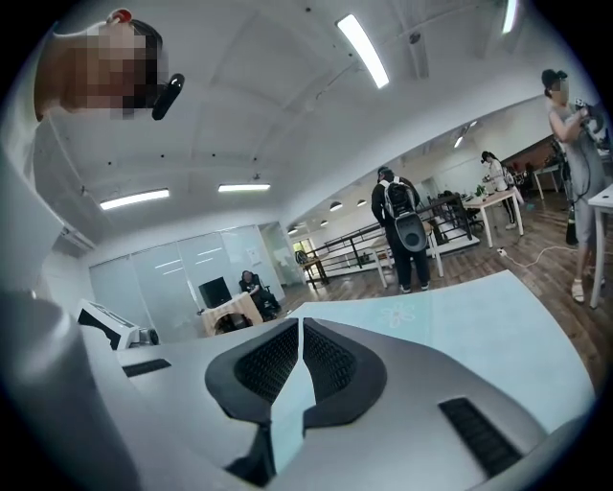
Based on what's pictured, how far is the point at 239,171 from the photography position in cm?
303.5

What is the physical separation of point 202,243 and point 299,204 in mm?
2612

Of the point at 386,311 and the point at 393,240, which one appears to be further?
the point at 393,240

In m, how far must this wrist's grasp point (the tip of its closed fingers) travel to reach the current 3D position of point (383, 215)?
1.871

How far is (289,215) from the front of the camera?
166.57 inches

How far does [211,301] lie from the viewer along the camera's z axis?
2.136 m

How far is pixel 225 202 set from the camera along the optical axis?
3.373m

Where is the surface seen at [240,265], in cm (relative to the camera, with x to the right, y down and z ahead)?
(-153.6, 44.6, 327.6)

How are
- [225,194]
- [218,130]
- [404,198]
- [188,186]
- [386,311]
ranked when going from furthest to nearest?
[225,194] → [188,186] → [218,130] → [404,198] → [386,311]

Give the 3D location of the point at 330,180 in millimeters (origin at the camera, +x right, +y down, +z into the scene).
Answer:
(586, -1507, 3132)

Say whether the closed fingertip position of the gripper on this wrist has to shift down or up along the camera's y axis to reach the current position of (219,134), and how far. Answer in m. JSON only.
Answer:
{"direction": "up", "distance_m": 2.086}

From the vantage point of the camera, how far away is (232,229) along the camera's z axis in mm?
3349

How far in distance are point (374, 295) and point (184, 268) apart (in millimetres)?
3629

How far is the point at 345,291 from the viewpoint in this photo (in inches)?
106.52

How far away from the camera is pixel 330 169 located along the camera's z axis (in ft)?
9.994

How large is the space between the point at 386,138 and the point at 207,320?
449.2cm

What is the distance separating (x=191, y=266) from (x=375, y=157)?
4.358 meters

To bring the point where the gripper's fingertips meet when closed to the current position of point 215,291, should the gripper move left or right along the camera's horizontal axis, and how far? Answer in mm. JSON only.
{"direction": "left", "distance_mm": 1556}

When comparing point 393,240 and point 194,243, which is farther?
point 194,243

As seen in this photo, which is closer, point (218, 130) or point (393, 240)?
point (393, 240)

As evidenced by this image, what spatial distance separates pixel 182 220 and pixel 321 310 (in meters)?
3.538

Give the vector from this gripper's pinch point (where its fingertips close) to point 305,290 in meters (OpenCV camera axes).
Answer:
(-0.001, 1.115, 3.680)

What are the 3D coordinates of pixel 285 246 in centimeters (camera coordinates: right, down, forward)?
(-57.8, 1.5, 427.3)

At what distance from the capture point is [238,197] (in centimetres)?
363.8

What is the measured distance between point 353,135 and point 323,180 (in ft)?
3.949

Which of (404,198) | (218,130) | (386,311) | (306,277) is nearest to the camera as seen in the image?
(386,311)

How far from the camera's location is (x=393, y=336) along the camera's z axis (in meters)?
0.396
